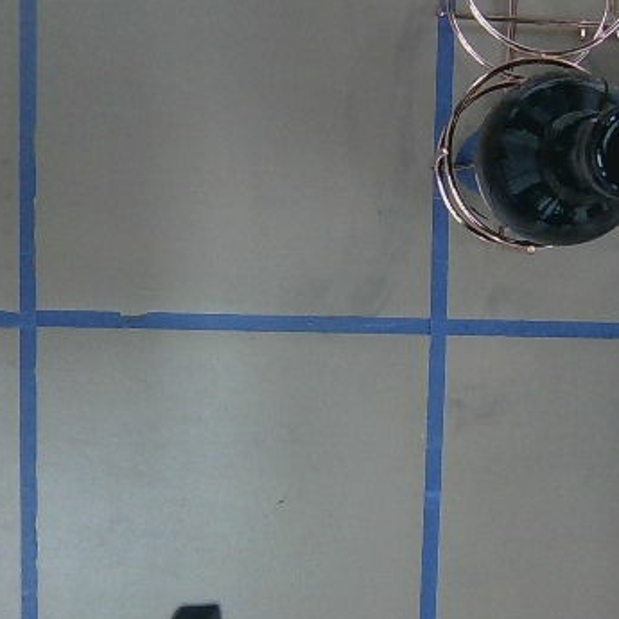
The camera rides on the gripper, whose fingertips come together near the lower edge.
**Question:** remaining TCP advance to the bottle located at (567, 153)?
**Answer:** Only counting the approach direction, the bottle located at (567, 153) is forward of the fingertip plane by 12.6cm.

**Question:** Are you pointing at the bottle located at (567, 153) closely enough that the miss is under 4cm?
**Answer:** no

